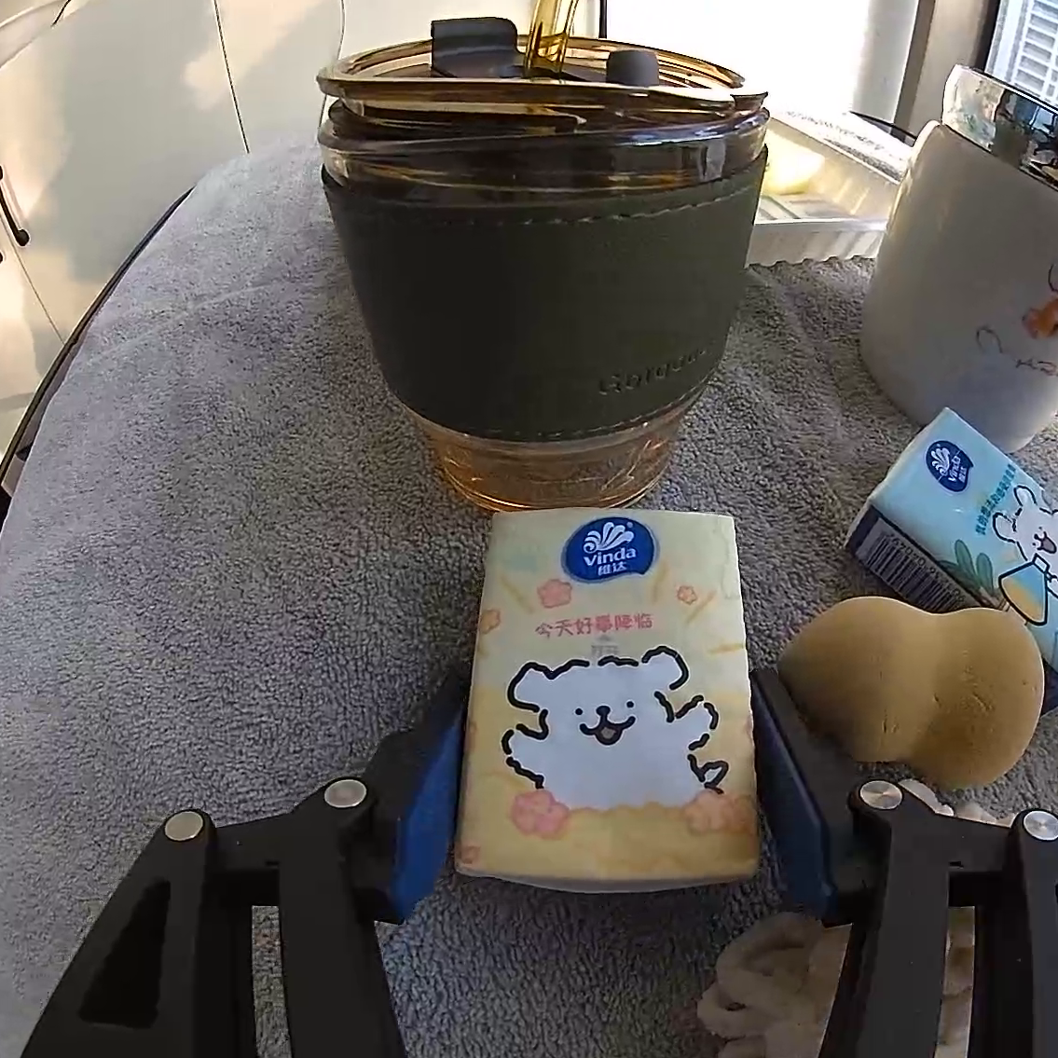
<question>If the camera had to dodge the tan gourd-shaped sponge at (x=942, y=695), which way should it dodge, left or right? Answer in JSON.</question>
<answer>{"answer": "left"}</answer>
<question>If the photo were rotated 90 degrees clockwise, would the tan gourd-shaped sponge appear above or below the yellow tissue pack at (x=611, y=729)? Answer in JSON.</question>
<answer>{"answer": "below"}</answer>
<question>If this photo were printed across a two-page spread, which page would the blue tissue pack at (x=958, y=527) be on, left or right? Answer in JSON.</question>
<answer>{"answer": "right"}</answer>
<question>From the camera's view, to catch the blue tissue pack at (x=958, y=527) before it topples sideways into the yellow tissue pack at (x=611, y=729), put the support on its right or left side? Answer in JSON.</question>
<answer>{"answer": "left"}</answer>
